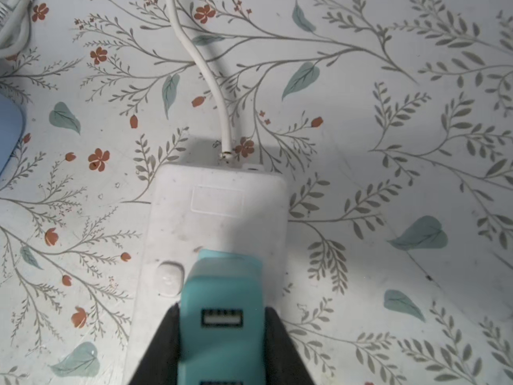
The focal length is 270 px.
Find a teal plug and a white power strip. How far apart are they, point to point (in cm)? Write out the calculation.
Teal plug: at (219, 370), depth ~ 7.6 cm
White power strip: at (219, 209), depth ~ 14.7 cm
Gap in the image plane ~ 3.4 cm
Depth gap = 14.7 - 7.6 = 7.1 cm
Distance = sqrt(gap in the image plane**2 + depth gap**2) = sqrt(3.4**2 + 7.1**2) = 7.9 cm
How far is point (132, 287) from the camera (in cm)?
17.5
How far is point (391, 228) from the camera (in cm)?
16.1
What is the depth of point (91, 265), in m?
0.182
